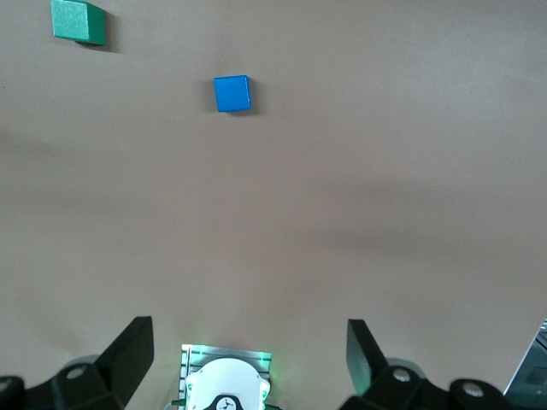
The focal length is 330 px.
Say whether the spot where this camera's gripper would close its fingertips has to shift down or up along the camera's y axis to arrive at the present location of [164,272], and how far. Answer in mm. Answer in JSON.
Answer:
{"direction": "down", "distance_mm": 71}

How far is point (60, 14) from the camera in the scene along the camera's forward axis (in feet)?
1.468

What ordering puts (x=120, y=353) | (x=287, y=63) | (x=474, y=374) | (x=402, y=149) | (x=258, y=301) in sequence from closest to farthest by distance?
(x=120, y=353)
(x=287, y=63)
(x=402, y=149)
(x=258, y=301)
(x=474, y=374)

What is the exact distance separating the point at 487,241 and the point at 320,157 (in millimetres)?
378

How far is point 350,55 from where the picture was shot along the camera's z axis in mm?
523

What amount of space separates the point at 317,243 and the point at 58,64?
52.7 cm

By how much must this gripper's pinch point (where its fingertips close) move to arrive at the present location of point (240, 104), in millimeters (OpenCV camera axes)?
(-42, -214, 337)

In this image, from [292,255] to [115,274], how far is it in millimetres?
348

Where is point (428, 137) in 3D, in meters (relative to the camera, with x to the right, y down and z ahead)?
(0.266, -0.119, 0.572)

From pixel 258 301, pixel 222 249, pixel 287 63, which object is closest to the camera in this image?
pixel 287 63

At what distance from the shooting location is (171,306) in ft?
2.206

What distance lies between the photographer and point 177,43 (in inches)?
20.05

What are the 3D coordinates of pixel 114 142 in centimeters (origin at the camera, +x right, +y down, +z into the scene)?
(-27.2, -10.9, 55.7)

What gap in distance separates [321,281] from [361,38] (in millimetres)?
441

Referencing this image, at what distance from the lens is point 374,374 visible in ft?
0.371

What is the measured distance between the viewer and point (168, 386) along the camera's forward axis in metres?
0.744

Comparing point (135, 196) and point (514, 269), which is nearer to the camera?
point (135, 196)

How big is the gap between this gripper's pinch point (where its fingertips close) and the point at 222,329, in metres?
0.577

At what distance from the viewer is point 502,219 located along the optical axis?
2.065 ft

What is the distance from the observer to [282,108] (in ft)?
1.797

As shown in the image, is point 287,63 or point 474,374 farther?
point 474,374

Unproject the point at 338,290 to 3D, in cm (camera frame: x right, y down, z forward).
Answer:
(12.7, 17.2, 67.2)

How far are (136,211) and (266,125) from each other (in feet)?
0.925

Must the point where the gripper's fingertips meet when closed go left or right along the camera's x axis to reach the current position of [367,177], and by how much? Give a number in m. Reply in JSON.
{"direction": "right", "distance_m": 0.176}

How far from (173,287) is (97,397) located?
0.593 meters

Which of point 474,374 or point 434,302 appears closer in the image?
point 434,302

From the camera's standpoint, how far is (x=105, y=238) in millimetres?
617
